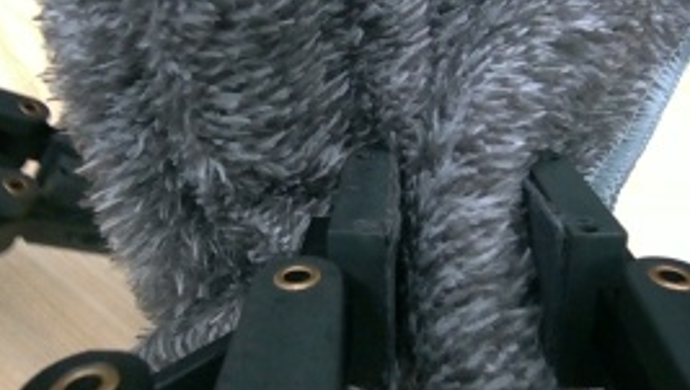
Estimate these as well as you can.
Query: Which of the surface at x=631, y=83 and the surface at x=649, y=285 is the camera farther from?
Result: That's the surface at x=631, y=83.
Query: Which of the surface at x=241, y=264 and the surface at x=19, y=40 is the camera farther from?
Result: That's the surface at x=19, y=40.
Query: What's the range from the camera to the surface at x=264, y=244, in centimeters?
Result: I'd estimate 9.8 cm.
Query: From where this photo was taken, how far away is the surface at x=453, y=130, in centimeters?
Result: Depth: 9.0 cm.
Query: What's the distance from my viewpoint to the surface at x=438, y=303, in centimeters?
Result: Close to 8.6 cm.
